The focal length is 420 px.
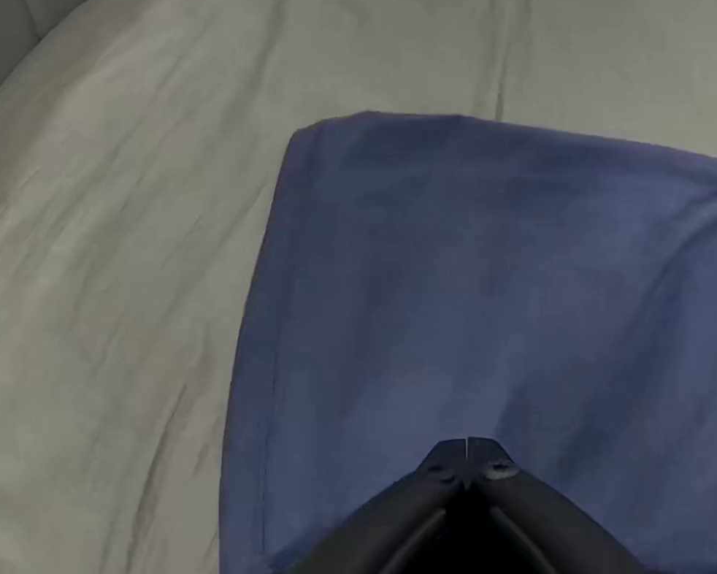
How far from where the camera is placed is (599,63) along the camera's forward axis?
230mm

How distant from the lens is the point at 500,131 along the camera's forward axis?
19.9cm

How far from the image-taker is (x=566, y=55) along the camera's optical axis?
23.5cm

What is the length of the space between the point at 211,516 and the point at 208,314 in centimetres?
8.1

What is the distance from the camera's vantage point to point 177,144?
8.94 inches

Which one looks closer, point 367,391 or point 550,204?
point 367,391

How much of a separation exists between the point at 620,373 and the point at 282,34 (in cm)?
30.5

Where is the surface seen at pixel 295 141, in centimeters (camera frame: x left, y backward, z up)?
(3.6, -21.3, 7.6)

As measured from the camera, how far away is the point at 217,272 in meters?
0.18

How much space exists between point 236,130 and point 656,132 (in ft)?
0.83

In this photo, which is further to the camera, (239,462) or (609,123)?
(609,123)

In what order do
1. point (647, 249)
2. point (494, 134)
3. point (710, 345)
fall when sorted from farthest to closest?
point (494, 134) → point (647, 249) → point (710, 345)

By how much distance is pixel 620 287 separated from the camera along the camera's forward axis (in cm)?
15.8

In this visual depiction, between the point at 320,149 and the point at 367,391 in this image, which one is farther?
the point at 320,149

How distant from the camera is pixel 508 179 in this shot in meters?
0.19

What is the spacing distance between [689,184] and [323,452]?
22.8cm

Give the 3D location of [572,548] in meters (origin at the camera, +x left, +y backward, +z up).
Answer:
(-0.034, -0.056, -0.047)

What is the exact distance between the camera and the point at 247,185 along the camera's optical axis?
0.20 metres

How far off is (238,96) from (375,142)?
0.10 meters

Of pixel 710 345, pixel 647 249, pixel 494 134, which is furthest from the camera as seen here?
pixel 494 134

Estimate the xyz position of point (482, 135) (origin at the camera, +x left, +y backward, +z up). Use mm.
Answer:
(-61, -198, 79)

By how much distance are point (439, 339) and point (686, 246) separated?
135 millimetres

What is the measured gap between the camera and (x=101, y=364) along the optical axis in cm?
17.2
